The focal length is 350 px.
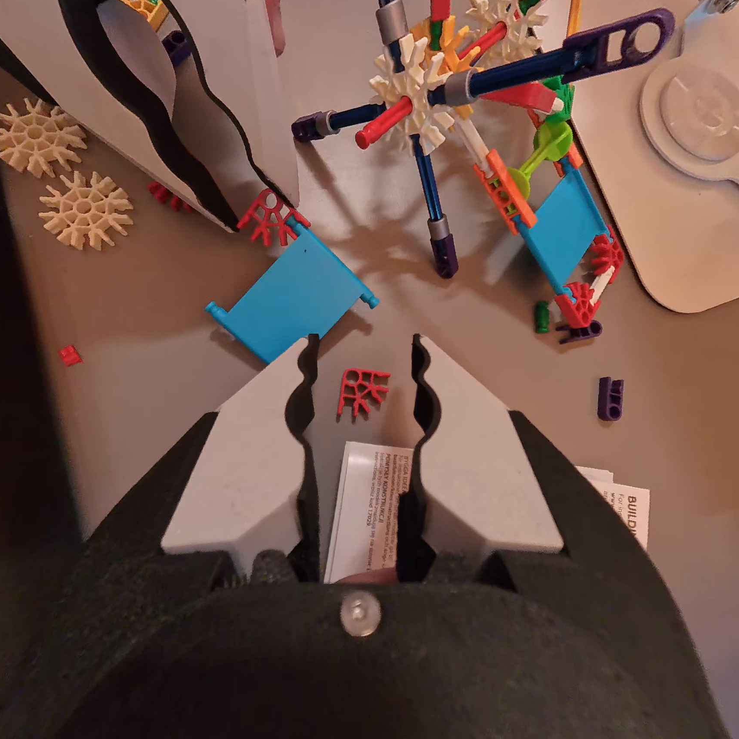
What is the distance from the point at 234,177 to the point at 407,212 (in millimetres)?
94

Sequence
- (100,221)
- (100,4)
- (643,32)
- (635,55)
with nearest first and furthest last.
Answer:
(635,55) → (100,4) → (100,221) → (643,32)

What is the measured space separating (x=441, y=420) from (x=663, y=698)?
2.24 inches

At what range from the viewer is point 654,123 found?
0.22 metres

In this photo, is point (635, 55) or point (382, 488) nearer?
point (635, 55)

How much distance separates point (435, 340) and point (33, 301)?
19.3 centimetres

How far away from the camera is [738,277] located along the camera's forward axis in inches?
8.49

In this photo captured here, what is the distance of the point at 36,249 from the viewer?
0.535 ft

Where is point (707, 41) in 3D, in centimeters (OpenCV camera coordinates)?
(22.5, -21.8, 23.6)

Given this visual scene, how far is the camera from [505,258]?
19.9 cm

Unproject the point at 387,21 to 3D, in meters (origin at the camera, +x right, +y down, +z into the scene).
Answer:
(0.006, -0.118, 0.119)

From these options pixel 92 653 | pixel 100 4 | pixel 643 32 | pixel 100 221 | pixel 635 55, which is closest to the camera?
pixel 92 653

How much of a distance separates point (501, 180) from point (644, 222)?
122mm

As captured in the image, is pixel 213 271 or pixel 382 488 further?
pixel 213 271

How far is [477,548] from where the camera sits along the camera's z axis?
0.209 ft

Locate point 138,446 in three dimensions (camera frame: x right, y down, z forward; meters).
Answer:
(-0.105, 0.035, 0.157)

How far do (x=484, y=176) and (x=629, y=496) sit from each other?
16.5 centimetres

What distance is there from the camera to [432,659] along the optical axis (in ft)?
0.15

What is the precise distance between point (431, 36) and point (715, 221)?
21.3cm

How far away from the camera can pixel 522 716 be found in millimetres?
40

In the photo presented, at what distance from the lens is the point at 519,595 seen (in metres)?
0.05

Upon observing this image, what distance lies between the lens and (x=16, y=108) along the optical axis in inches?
6.71

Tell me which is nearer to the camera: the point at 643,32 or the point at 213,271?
the point at 213,271
